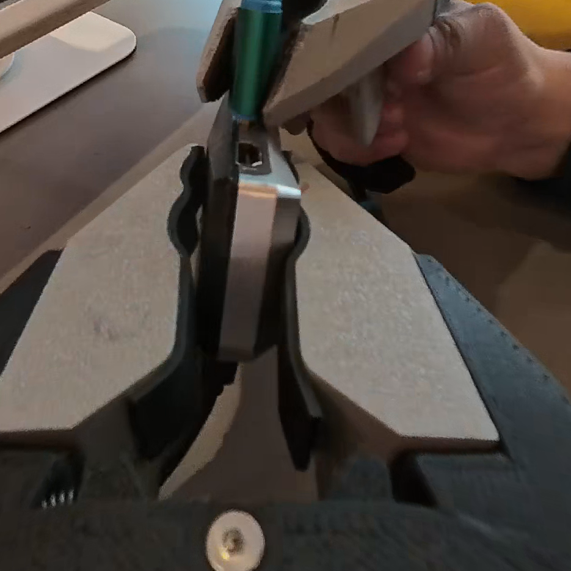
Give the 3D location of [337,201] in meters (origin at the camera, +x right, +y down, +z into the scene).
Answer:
(0.011, -0.020, 0.109)

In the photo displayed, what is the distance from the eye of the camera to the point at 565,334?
0.778 ft

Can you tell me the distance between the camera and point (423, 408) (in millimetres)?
73

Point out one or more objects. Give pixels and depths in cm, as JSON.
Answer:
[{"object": "switch", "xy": [250, 249], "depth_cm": 9.4}, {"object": "HDMI plug", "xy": [253, 58], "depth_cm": 11.2}]

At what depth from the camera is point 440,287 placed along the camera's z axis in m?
0.09

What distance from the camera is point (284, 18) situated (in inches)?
5.85

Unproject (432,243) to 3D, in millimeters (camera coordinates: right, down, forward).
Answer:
(73, -25, 258)

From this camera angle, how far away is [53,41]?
326 millimetres

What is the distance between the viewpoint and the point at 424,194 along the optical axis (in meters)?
0.28

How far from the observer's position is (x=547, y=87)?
223mm

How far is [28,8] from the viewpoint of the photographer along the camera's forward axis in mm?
192
